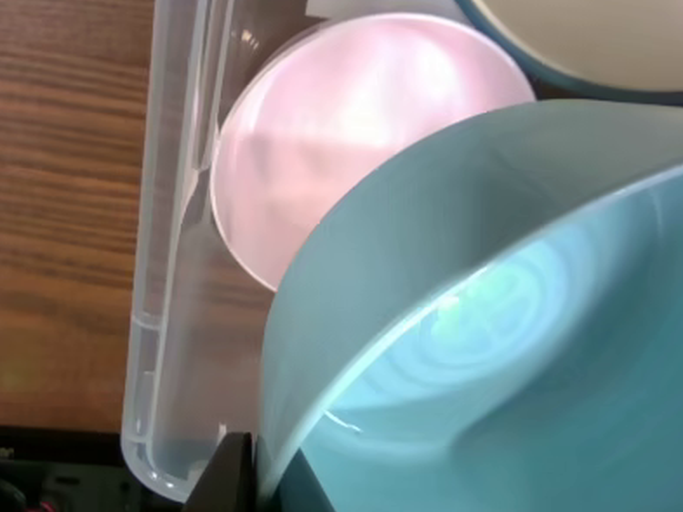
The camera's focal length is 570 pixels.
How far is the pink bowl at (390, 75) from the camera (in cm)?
22.3
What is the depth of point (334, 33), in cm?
21.5
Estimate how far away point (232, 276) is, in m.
0.292
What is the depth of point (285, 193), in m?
0.246
